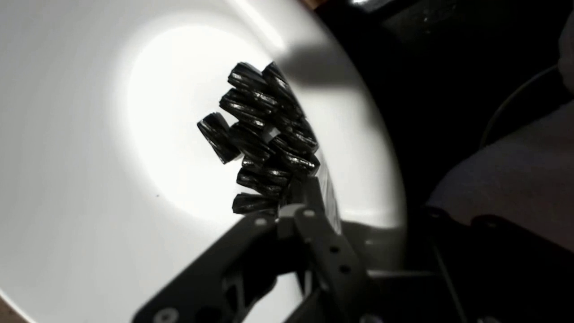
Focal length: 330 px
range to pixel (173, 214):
26.5 centimeters
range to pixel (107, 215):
24.9 centimeters
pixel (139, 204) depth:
25.9 centimeters
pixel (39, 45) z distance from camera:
18.9 centimeters
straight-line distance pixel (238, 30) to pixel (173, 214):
15.3 centimeters
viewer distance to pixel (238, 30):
19.3 centimeters
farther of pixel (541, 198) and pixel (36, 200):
pixel (36, 200)
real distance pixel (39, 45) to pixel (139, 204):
12.5 centimeters
